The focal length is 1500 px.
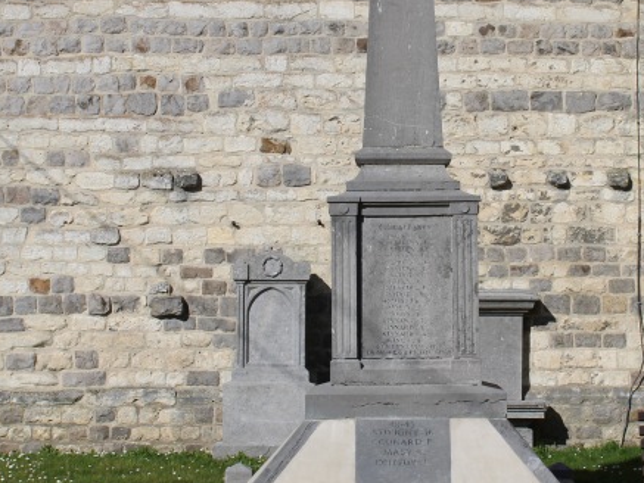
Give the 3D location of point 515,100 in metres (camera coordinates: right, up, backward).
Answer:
(1.61, 1.17, -12.38)

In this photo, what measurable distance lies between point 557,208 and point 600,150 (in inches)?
23.6

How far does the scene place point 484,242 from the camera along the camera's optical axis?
12.4 metres

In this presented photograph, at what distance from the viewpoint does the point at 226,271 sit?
40.6 ft

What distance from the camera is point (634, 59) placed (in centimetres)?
1240

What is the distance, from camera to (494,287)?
484 inches

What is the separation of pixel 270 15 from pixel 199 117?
3.38 feet

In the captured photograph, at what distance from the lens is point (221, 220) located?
40.6 ft

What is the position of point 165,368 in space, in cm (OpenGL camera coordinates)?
(-128, -105, -1239)

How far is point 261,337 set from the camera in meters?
12.0

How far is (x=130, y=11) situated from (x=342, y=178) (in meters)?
2.25

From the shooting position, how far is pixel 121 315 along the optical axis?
489 inches

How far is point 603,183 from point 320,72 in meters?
2.52

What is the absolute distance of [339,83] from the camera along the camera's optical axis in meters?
12.4

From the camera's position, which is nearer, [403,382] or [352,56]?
[403,382]

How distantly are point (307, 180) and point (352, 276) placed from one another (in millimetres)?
4679

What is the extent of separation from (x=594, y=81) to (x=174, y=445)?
4.59m

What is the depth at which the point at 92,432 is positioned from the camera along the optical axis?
40.5ft

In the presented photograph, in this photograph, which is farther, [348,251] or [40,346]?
[40,346]

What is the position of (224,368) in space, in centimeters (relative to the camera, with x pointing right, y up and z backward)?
(-80, -105, -1237)

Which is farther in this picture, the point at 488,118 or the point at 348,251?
the point at 488,118
